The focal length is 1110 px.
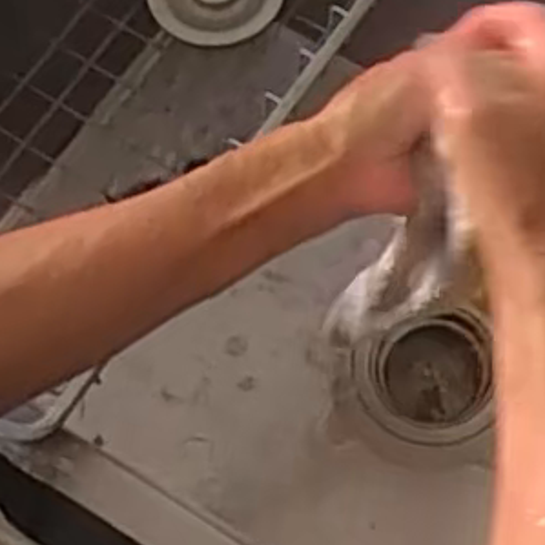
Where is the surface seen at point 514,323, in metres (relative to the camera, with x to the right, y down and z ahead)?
(0.085, 0.018, 0.382)

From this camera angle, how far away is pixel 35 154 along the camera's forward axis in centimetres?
68.2

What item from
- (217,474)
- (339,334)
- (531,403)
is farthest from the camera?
(217,474)

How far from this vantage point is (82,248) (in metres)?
0.471

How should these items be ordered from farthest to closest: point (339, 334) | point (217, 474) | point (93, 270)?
point (217, 474)
point (339, 334)
point (93, 270)

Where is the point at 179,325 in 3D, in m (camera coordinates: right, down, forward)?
(-0.062, 0.035, 0.762)

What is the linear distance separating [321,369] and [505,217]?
0.361 m

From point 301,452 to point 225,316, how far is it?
0.349 feet

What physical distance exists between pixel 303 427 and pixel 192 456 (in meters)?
0.074

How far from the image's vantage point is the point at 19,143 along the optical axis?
685 millimetres

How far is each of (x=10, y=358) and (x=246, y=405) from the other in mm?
298

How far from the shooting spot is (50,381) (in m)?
0.477

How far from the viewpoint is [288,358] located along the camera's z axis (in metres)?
0.747

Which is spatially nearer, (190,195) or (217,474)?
(190,195)

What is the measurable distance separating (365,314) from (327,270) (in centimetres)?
16.1

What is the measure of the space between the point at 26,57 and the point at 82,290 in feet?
0.927

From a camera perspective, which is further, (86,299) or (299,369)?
(299,369)

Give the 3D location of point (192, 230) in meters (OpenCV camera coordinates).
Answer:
(-0.034, -0.018, 0.479)

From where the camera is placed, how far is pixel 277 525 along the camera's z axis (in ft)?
2.347

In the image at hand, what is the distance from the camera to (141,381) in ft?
2.464

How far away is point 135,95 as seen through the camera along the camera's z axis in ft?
2.710

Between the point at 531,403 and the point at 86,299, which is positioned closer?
the point at 531,403

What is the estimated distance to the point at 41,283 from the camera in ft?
1.529
